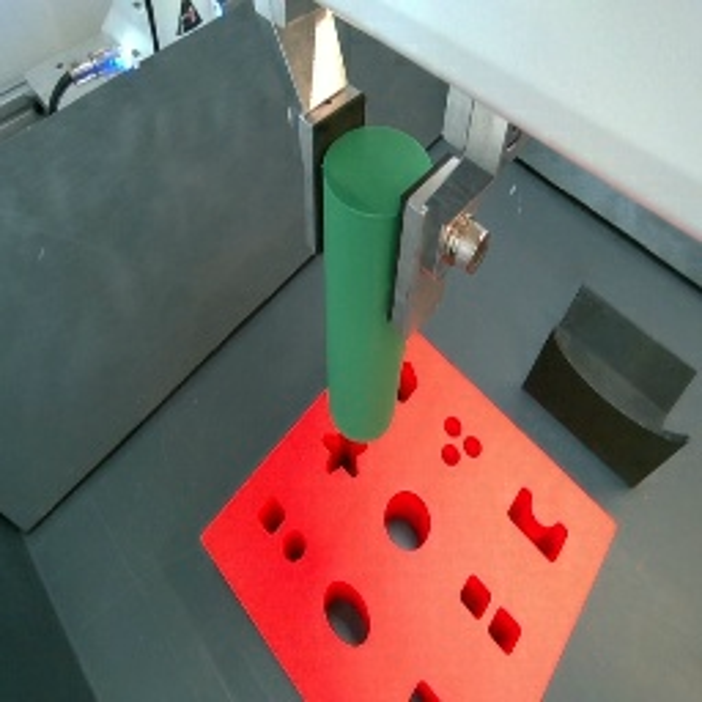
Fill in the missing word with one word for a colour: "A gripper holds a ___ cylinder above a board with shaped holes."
Green
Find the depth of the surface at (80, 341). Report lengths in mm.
377 millimeters.
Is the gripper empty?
No, it's holding something.
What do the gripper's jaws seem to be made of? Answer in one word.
Metal
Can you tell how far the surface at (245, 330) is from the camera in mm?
468 millimeters.
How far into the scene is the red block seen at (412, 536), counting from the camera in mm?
361 millimeters.
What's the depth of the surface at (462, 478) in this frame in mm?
342 millimeters.
